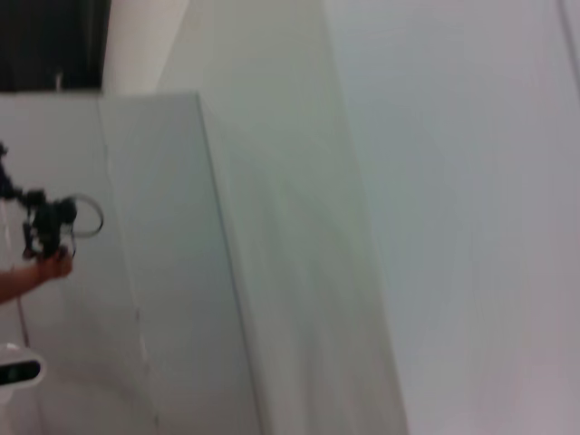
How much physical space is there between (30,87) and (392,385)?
202.41 inches

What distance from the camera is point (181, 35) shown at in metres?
1.947

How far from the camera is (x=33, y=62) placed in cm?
515.9

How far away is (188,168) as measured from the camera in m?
1.891

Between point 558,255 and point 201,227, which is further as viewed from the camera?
point 201,227

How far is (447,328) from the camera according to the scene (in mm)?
712

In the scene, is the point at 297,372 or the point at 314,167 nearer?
the point at 314,167

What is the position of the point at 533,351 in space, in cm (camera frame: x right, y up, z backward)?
(24.8, -13.9, -58.0)

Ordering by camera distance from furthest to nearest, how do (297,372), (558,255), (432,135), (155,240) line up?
(155,240) > (297,372) > (432,135) > (558,255)

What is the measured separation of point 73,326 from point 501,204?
5.079 ft

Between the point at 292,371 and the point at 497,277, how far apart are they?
0.898m

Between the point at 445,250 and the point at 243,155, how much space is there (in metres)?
0.923

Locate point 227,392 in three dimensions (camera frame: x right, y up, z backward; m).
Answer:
(-0.232, -0.584, -1.850)

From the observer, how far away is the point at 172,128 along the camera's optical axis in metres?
1.900

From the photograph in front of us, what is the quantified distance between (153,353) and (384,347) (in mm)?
1090

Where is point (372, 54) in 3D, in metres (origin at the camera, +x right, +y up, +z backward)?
(0.110, 0.235, -0.788)

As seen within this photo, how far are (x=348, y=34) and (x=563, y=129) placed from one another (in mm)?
422

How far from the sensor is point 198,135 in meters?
1.913

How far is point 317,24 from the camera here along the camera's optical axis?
3.321ft

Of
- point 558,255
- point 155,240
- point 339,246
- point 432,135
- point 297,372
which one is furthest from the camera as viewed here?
point 155,240

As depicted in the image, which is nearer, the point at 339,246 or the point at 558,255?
the point at 558,255

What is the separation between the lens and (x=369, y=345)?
1007 mm

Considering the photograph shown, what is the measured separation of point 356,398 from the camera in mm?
1086
